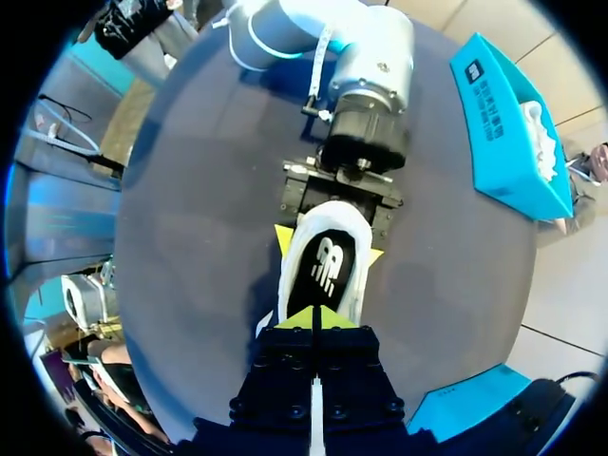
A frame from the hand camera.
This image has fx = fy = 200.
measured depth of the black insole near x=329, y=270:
21.1 cm
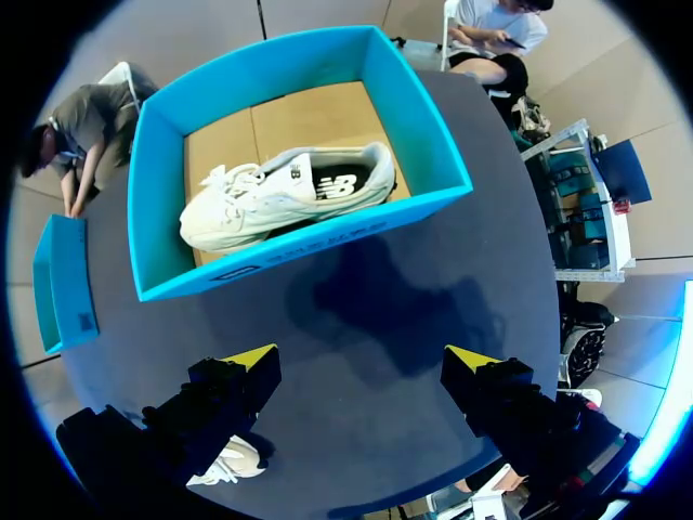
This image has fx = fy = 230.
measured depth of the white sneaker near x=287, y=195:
19.9 cm
